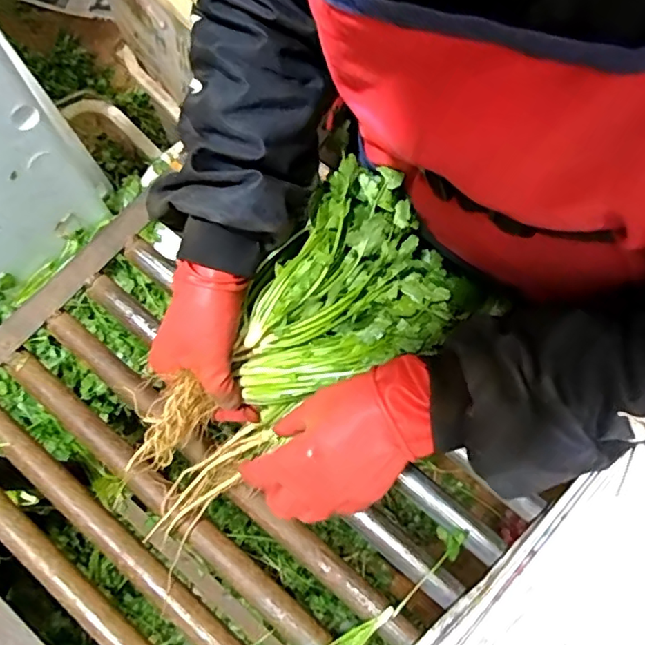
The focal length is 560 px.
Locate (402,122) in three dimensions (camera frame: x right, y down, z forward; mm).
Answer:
(32, -81, 226)

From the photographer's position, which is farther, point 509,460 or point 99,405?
point 99,405

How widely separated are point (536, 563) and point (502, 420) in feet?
0.473

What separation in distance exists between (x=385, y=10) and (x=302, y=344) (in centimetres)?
27.4

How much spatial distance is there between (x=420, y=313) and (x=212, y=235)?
171 millimetres

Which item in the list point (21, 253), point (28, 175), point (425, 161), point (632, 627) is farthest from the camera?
point (21, 253)

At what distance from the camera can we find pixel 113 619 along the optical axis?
424mm

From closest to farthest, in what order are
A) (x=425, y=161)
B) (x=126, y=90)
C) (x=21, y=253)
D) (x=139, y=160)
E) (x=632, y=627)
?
(x=425, y=161)
(x=632, y=627)
(x=21, y=253)
(x=139, y=160)
(x=126, y=90)

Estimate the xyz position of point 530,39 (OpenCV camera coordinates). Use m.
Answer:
(0.061, -0.083, 0.163)

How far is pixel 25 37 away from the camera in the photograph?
1.564 meters

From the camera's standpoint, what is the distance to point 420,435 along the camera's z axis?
34.3cm

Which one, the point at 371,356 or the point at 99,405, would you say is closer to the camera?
the point at 371,356

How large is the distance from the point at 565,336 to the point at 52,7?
5.871ft

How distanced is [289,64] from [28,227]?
1.802 feet

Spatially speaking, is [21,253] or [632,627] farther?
[21,253]

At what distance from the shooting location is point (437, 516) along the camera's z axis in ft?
1.485

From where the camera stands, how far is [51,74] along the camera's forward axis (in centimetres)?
140.9

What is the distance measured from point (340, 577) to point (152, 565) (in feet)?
0.481

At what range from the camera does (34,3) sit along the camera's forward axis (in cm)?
154.0

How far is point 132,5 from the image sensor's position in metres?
0.836

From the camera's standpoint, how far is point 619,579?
37.0cm

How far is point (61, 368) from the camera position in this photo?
83.6 cm

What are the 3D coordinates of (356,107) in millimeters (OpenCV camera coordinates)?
(15, -96, 249)
